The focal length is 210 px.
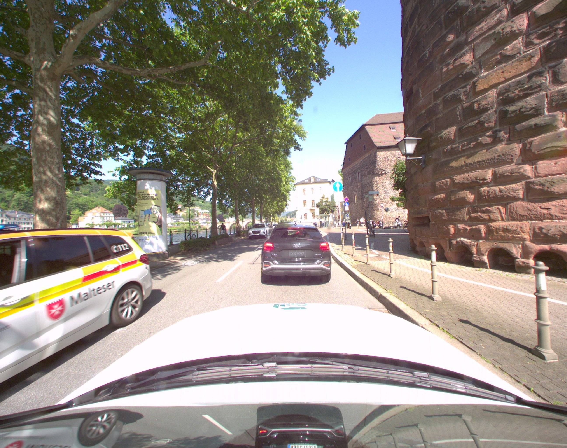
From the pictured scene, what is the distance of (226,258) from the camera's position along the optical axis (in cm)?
965

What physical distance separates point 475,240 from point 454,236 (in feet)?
1.56

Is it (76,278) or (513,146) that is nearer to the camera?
(76,278)

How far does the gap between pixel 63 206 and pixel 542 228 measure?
1184cm

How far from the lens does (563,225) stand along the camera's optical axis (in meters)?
4.05

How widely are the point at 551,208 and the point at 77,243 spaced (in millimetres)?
8329

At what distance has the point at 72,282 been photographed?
2596 mm

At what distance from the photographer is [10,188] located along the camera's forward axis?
11.0 m

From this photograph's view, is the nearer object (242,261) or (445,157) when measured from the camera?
(445,157)

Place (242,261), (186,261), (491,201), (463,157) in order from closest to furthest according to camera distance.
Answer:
(491,201)
(463,157)
(242,261)
(186,261)

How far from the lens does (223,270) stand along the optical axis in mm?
7093

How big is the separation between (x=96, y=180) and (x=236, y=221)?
15.9 meters

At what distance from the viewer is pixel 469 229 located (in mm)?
5327

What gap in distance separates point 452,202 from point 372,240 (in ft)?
25.8

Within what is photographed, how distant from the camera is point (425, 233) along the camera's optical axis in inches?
261

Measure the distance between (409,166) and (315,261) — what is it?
5376 mm

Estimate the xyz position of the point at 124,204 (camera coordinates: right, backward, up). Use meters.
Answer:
(-14.84, -19.28, 1.60)

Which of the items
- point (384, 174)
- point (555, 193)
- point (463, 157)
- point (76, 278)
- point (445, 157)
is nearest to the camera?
point (76, 278)

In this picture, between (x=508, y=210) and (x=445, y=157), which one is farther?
(x=445, y=157)

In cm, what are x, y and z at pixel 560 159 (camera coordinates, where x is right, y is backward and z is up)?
(526, -408, 120)

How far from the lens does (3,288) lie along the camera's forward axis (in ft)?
6.65

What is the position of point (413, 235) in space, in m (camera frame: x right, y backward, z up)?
(4.50, -7.58, -0.44)

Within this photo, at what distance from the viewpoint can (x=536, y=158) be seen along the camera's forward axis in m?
4.33
